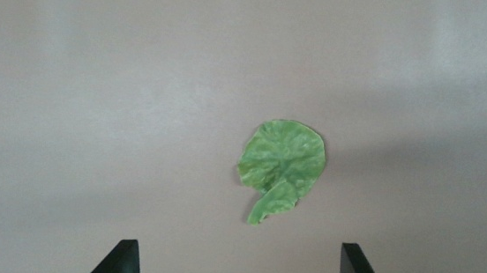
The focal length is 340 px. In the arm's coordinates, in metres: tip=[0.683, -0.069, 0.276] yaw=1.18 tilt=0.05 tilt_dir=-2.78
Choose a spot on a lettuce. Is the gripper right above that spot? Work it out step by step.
Lettuce: at (281, 166)
Spot straight below the gripper: (262, 167)
Gap right in the image ≈ 0.025 m
Gap up in the image ≈ 0.002 m
Image right, in the arm's axes = (cos(yaw), sin(yaw)) = (cos(1.18), sin(1.18)) = (0.381, 0.925)
Image up, in the arm's axes = (-sin(yaw), cos(yaw)) = (-0.925, 0.381)
Move = gap right · image right + gap up · image up = 0.025 · (0.381, 0.925) + 0.002 · (-0.925, 0.381) = (0.008, 0.024) m
Goal = tip + move = (0.683, -0.069) + (0.008, 0.024) = (0.691, -0.045) m
Distance to move = √(0.008² + 0.024²) = 0.025 m
Lined up (within 0.02 m)? 0.025 ≥ 0.02, so no
